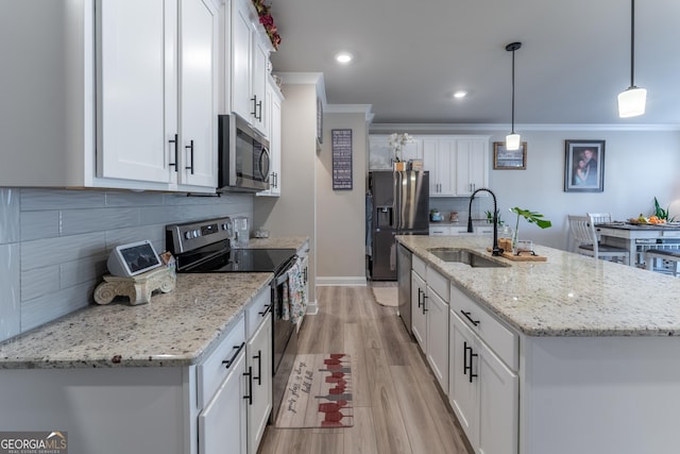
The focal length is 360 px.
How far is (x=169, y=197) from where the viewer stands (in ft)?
6.31

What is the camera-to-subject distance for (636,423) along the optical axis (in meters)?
1.09

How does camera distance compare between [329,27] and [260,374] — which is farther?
[329,27]

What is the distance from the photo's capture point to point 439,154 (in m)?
5.85

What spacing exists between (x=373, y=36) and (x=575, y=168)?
5.09m

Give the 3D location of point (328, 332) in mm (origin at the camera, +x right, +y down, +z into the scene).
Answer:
(-103, 975, 3297)

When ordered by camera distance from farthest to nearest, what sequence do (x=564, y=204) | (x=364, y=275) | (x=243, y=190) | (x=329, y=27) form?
(x=564, y=204)
(x=364, y=275)
(x=329, y=27)
(x=243, y=190)

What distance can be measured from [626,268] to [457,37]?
2194 mm

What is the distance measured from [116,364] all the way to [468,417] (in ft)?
4.74

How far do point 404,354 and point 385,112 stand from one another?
3776 mm

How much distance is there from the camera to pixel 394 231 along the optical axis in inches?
209

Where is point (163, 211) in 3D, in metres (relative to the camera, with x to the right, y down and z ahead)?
(-0.92, -0.08, 1.84)

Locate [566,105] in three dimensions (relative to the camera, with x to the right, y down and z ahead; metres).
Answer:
(3.22, -1.72, 5.05)

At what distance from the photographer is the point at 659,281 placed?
1.61 meters

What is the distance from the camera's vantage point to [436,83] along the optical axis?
4.14 meters

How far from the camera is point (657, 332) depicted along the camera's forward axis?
1034 millimetres

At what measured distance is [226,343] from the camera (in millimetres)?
1133

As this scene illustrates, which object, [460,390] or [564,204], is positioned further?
[564,204]

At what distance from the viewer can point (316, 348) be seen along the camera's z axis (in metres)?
2.93

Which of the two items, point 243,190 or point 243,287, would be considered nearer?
point 243,287

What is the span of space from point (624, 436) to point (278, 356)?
1543 millimetres

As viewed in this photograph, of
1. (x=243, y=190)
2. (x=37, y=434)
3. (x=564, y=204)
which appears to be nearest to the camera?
(x=37, y=434)

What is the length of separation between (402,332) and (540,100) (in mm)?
3751
